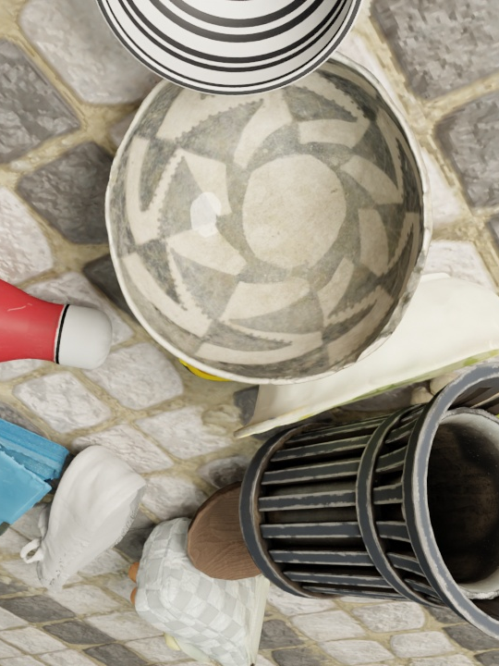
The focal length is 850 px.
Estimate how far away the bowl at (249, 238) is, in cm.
47.1
